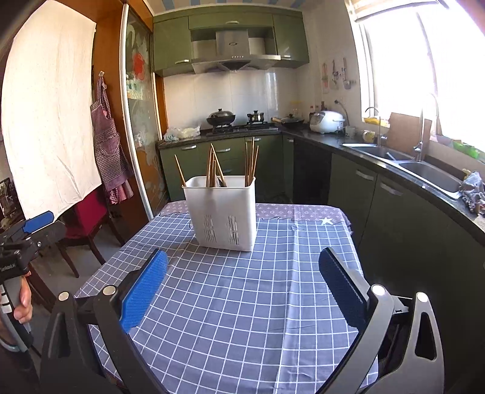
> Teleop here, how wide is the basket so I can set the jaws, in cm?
About 14.1 cm.
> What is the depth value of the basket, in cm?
About 36.9 cm.
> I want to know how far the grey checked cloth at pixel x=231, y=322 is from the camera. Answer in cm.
About 25.3 cm.
